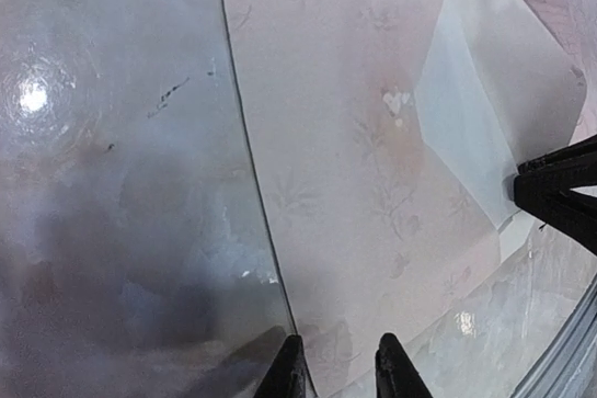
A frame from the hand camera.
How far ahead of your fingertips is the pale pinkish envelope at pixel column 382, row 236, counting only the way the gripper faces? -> Something like 0.040 meters.
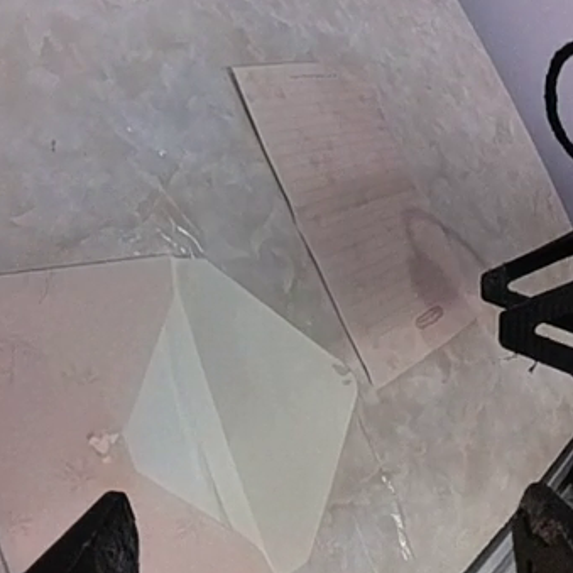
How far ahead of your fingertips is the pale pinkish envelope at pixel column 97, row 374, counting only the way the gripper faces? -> Something like 0.116 meters.
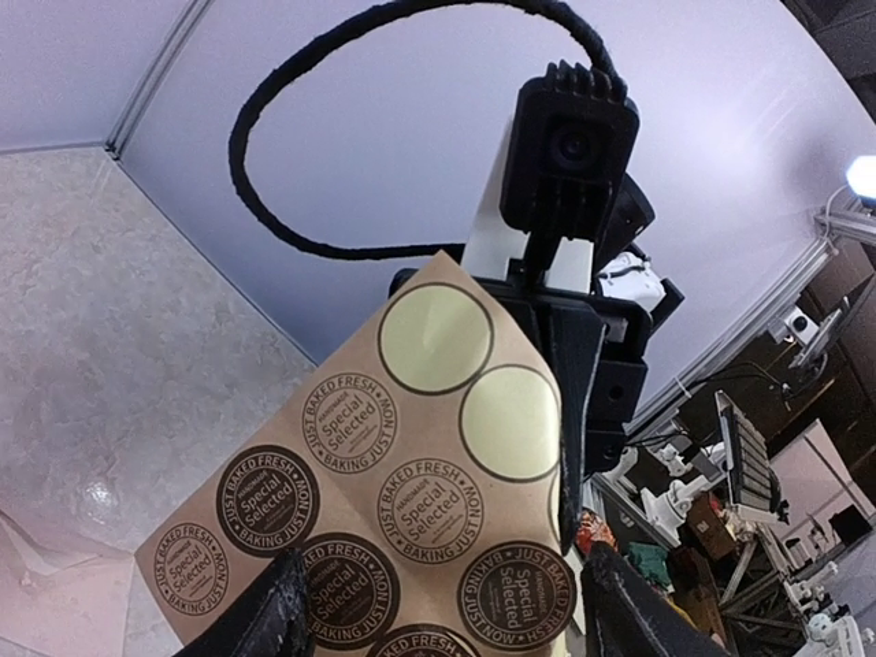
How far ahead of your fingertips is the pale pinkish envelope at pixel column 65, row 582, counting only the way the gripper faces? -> Something like 0.086 meters.
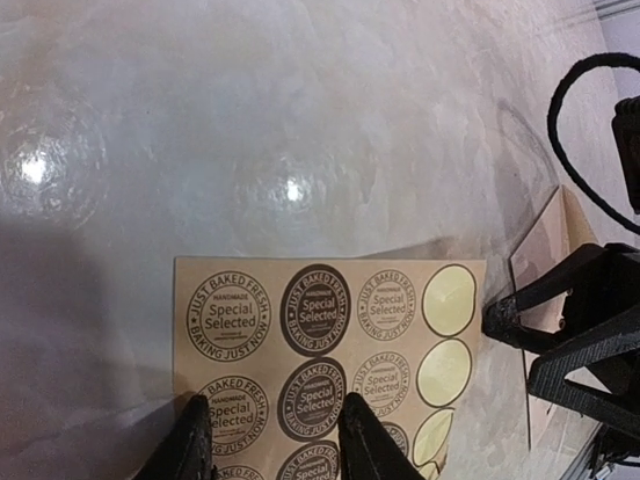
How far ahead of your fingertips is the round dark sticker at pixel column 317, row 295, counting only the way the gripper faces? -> Something like 0.032 meters.
